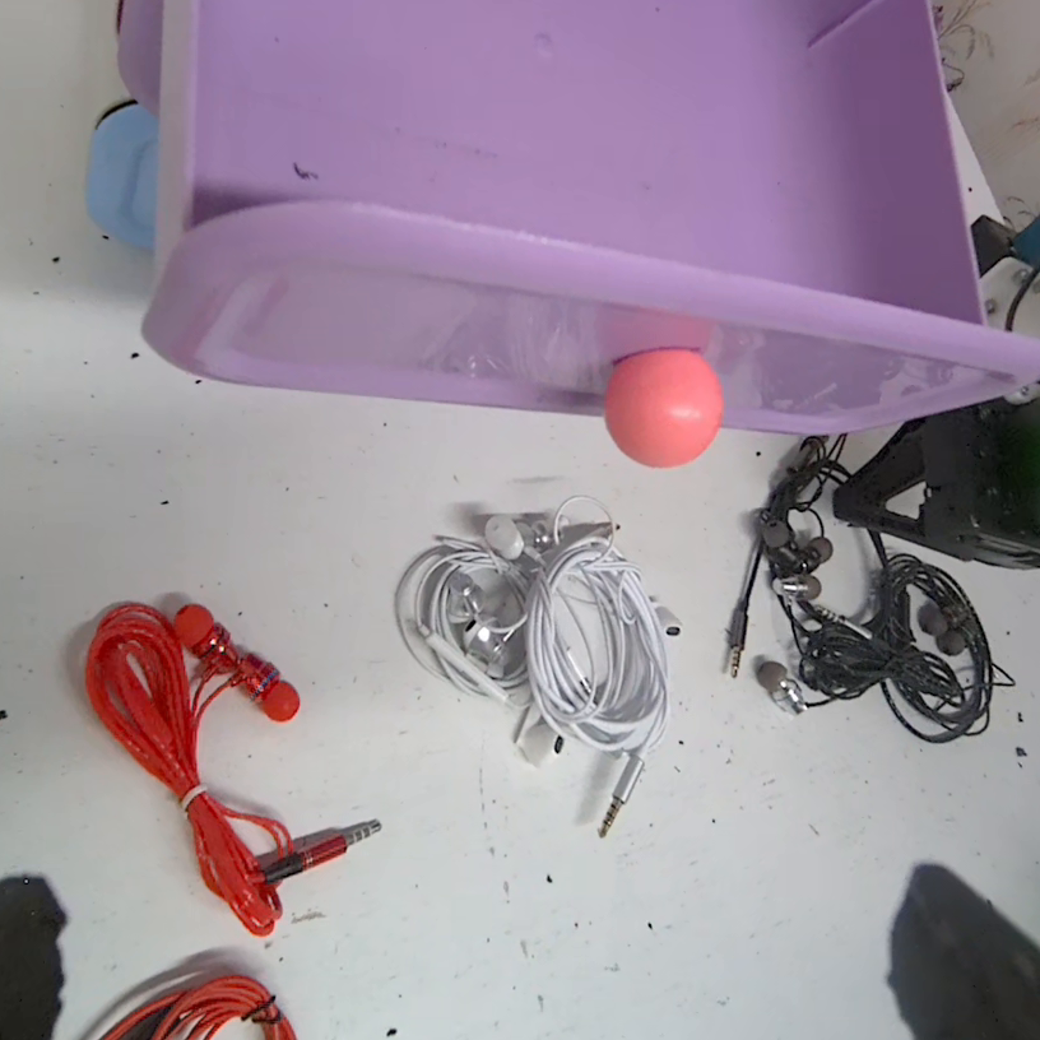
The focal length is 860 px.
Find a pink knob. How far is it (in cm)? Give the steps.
Position in the image: (665, 390)
Edges: (606, 408), (723, 408)
Span in the image = 723 - 606 = 117 px
Actual span ~ 2.3 cm
Depth = focal length * actual span / span in the image = 860 * 2.3 / 117 = 16.9 cm
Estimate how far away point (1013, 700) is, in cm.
46.5
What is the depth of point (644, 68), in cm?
23.3
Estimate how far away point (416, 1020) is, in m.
0.269
